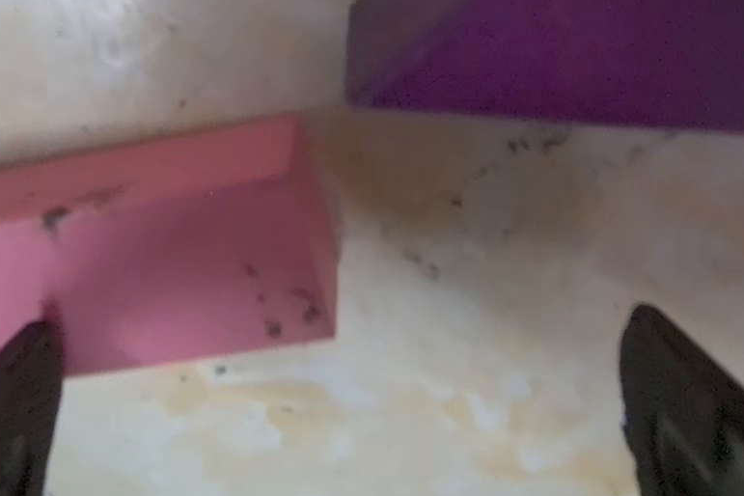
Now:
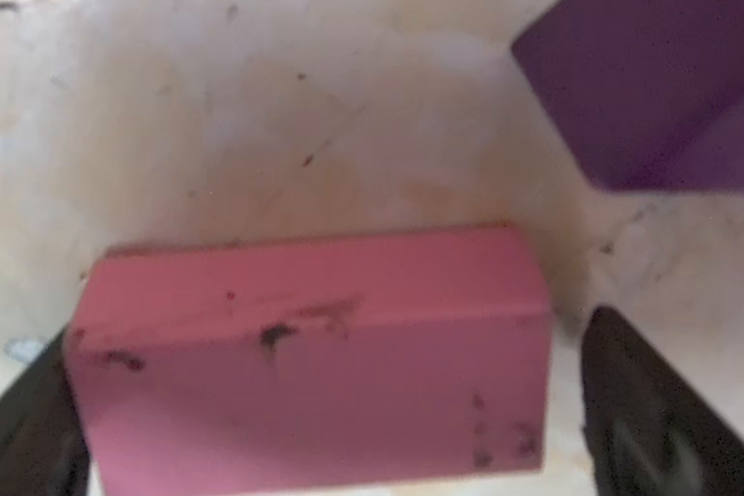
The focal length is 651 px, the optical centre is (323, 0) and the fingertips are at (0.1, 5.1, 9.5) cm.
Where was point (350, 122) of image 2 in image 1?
[216, 70]
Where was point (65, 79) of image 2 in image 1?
out of view
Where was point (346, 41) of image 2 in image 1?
out of view
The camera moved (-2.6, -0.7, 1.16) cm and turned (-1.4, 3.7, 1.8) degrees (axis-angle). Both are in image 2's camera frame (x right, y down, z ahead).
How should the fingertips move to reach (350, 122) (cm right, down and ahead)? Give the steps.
In image 1: (216, 70)
Lens distortion: small
Without the rotation = (216, 70) rotated by (1.4, -3.7, -1.8) degrees = (175, 59)
Parallax in x = 175 - 350 = -175 px
Pixels from centre = 175 - 323 = -148 px
Depth = (focal length · move right - pixels from centre · move ahead) / parallax = (651 · (-2.6) - (-148) · 1.16) / (-175) = (-1692.6 - (-171.68)) / (-175) = -1520.92 / (-175) = 8.7 cm
Right of the camera = (x - centre x) · depth / focal length = (350 - 323) · 8.7 / 651 = 0.4 cm
Down from the camera = (y - centre y) · depth / focal length = (122 - 0) · 8.7 / 651 = 1.6 cm
Offset = (right, down, depth) - fingertips = (0.4, 1.6, 8.7) - (0.1, 5.1, 9.5) = (0.3, -3.5, -0.8) cm
Would the fingertips close on that exact spot? no
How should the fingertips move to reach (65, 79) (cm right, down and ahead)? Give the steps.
In image 1: out of view, so can't triangulate
Depth by eye ≈ 8.3 cm
Right of the camera = (x - centre x) · depth / focal length = (65 - 323) · 8.3 / 651 = -3.3 cm
Down from the camera = (y - centre y) · depth / focal length = (79 - 0) · 8.3 / 651 = 1.0 cm
Offset = (right, down, depth) - fingertips = (-3.3, 1.0, 8.3) - (0.1, 5.1, 9.5) = (-3.4, -4.1, -1.2) cm
Would the fingertips close on that exact spot? no
